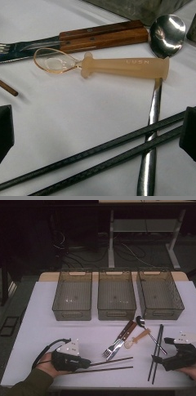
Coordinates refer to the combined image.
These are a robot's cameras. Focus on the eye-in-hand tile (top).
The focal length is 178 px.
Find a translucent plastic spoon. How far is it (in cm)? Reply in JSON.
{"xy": [126, 66], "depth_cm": 16.0}
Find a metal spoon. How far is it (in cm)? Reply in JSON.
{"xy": [167, 31], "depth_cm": 17.7}
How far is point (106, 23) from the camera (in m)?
0.23
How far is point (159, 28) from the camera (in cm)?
18.0
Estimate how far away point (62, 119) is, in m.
0.15
